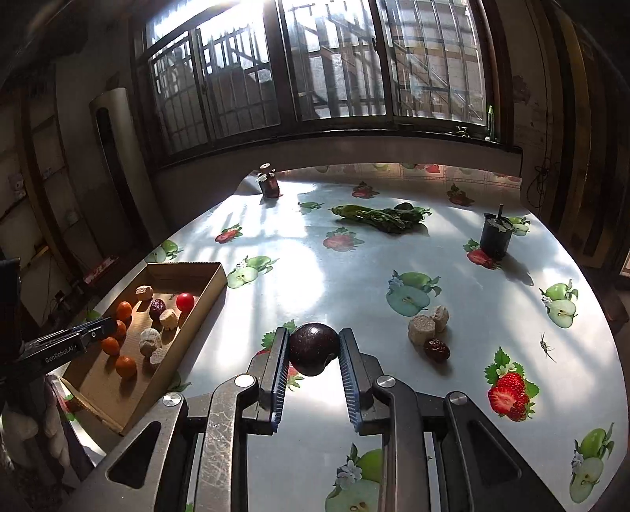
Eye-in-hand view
the round dark purple fruit near (314,345) physical width ... 2.5 cm
farther from camera (the round dark purple fruit near (314,345) vs the dark round plum near (158,306)) ... the dark round plum
